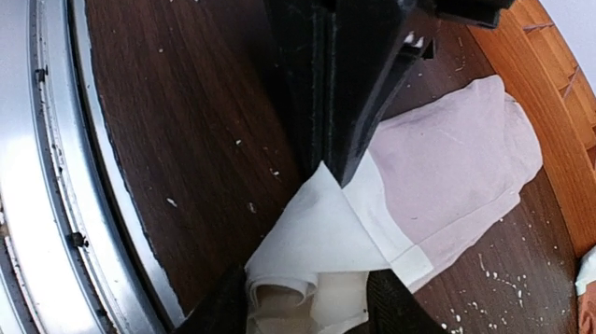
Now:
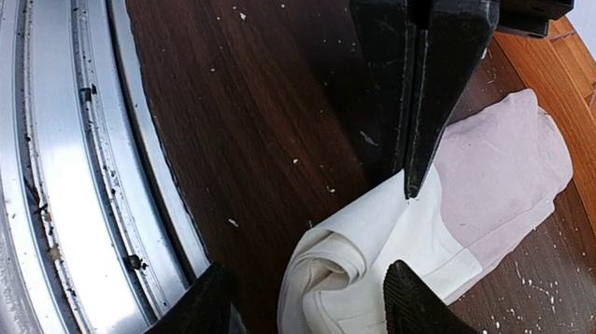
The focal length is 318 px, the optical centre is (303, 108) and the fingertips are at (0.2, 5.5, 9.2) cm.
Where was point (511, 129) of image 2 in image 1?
[473, 117]
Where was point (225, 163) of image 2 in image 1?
[166, 143]
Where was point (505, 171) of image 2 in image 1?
[465, 161]
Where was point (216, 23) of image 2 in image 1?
[168, 5]
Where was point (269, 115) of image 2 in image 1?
[214, 96]
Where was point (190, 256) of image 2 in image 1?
[131, 233]
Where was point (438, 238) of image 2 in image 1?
[386, 233]
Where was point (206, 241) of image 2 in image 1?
[145, 220]
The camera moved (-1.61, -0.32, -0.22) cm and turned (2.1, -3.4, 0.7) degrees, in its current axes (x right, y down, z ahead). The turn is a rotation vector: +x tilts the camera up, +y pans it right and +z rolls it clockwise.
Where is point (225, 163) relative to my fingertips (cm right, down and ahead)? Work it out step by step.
In image 1: (166, 143)
Lens distortion: too large to triangulate
Estimated depth ≈ 12.3 cm
Right of the camera = (x - centre x) · depth / focal length = (225 - 303) · 12.3 / 318 = -3.0 cm
Down from the camera = (y - centre y) · depth / focal length = (163 - 108) · 12.3 / 318 = 2.1 cm
From the fingertips = (right, down, depth) - fingertips = (-3.0, 2.1, 12.3) - (0.2, 5.5, 9.2) = (-3.2, -3.4, 3.1) cm
Between the fingers? no
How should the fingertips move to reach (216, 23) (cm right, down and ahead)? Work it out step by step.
In image 1: (168, 5)
Lens distortion: too large to triangulate
Estimated depth ≈ 15.4 cm
Right of the camera ≈ -4.4 cm
Down from the camera ≈ -4.4 cm
From the fingertips = (right, down, depth) - fingertips = (-4.4, -4.4, 15.4) - (0.2, 5.5, 9.2) = (-4.6, -9.9, 6.2) cm
Between the fingers? no
